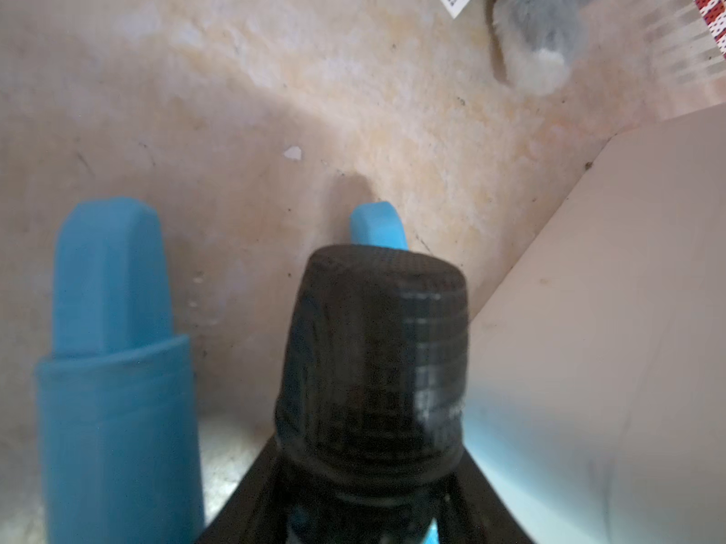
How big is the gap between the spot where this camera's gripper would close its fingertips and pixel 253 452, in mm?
45

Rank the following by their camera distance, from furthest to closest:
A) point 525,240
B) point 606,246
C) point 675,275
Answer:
point 525,240 > point 606,246 > point 675,275

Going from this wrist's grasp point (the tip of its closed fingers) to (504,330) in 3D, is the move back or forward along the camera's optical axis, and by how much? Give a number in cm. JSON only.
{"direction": "forward", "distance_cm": 5.5}

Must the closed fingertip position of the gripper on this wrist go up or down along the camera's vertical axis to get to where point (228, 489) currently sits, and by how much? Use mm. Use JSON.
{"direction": "down", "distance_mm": 23}

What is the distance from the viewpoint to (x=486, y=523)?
0.198ft

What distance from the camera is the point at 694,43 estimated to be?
1.092ft

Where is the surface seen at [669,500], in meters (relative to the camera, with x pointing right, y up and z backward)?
(0.079, -0.055, -0.080)

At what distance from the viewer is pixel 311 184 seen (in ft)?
0.402

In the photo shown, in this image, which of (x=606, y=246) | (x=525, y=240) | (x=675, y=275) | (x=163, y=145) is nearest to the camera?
(x=163, y=145)

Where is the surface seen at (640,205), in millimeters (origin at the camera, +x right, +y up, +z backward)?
(149, 33, -164)

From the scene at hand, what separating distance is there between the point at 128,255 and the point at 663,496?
0.148m

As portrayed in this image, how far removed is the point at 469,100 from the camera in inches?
6.51

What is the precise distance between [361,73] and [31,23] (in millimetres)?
105

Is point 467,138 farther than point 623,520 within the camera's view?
Yes

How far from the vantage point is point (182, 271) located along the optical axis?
0.101 meters

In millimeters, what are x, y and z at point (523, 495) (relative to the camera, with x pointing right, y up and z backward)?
(58, -76, -111)

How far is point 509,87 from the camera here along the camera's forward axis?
7.15 inches

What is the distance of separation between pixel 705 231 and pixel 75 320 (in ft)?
0.723

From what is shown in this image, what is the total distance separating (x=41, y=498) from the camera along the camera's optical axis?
8.5cm

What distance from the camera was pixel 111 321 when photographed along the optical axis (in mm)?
70

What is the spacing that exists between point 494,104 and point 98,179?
18.8 centimetres

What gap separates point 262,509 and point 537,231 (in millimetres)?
201

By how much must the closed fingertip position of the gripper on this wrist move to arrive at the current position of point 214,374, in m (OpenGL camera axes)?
(-0.051, 0.016, -0.011)

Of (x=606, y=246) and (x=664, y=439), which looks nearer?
(x=664, y=439)

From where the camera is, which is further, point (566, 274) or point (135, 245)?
point (566, 274)

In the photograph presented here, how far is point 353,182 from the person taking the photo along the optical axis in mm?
132

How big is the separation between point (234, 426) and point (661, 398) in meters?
0.139
